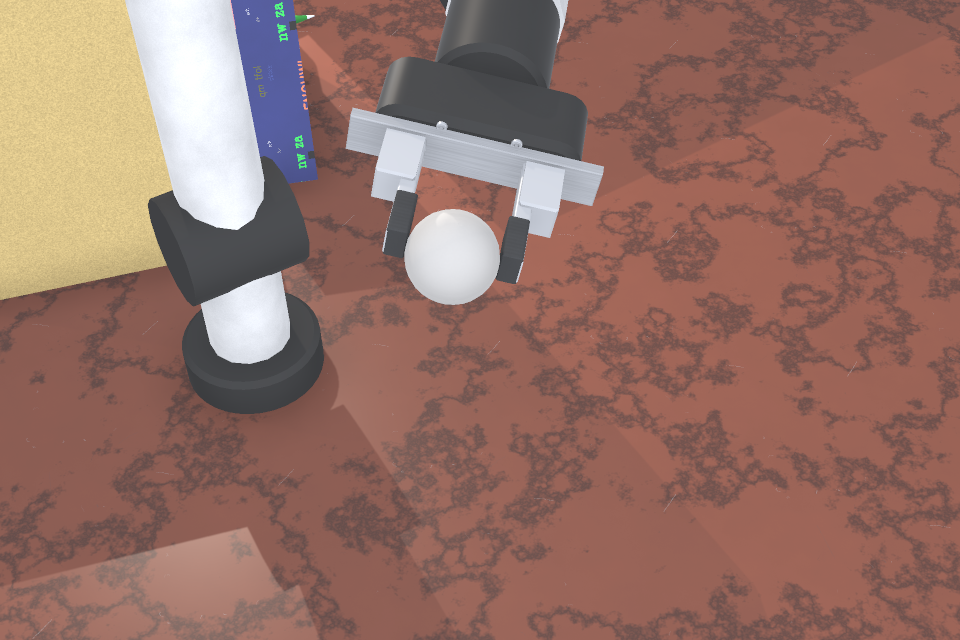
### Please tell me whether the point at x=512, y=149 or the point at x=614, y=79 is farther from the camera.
the point at x=614, y=79

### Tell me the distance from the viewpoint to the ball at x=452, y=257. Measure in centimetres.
56.4 centimeters

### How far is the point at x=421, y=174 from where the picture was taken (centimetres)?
119.8 centimeters

